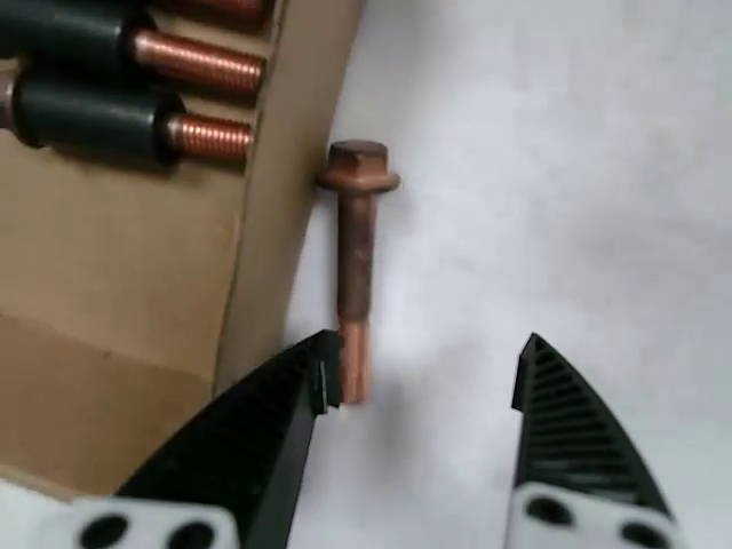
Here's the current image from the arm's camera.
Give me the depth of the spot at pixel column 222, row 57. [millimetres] 130 millimetres
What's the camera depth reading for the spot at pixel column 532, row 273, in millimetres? 146 millimetres
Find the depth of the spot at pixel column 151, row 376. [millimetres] 167 millimetres
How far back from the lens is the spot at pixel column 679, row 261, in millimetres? 137 millimetres
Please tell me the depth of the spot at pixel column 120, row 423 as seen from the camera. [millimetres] 145 millimetres
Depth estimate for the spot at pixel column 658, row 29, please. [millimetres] 123 millimetres
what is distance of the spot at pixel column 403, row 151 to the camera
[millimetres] 144 millimetres
